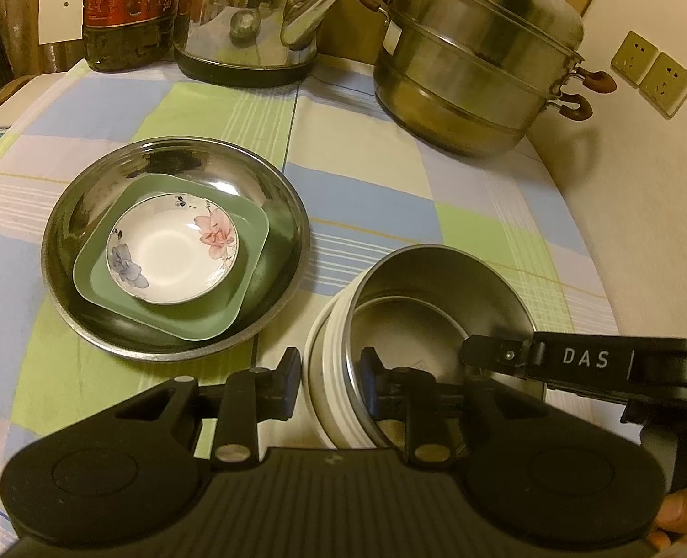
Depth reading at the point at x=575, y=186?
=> 48 cm.
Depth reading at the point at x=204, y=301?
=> 23 cm.
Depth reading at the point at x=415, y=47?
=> 35 cm.
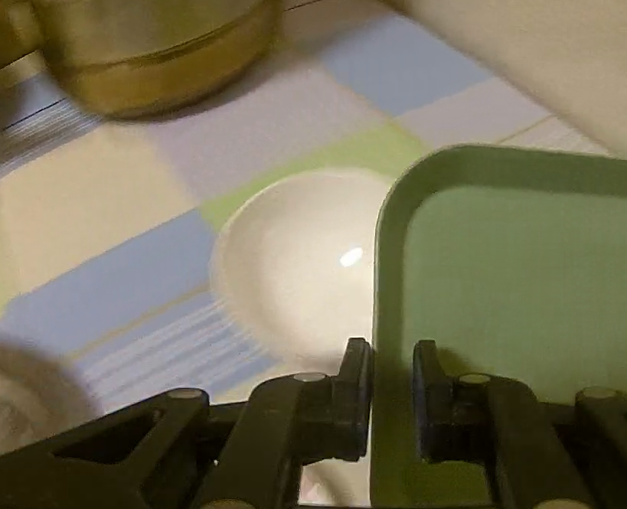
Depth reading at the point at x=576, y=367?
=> 17 cm.
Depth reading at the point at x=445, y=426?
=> 10 cm.
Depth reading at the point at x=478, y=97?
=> 48 cm.
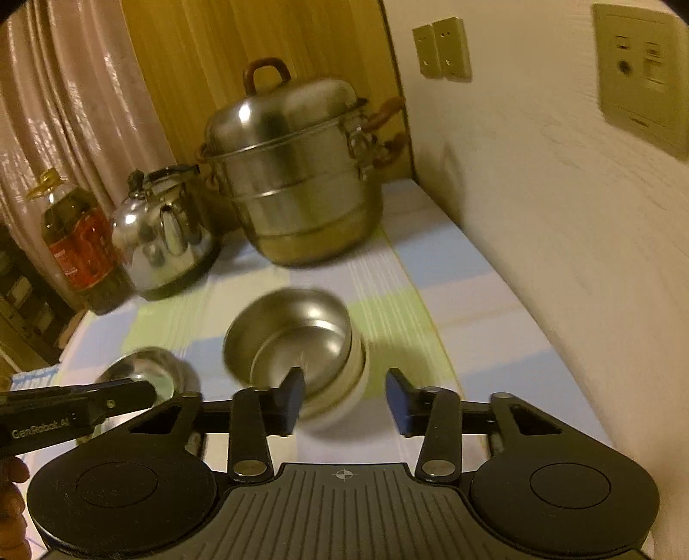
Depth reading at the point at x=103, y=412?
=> 18 cm.
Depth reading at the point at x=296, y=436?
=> 31 cm.
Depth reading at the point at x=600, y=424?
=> 22 cm.
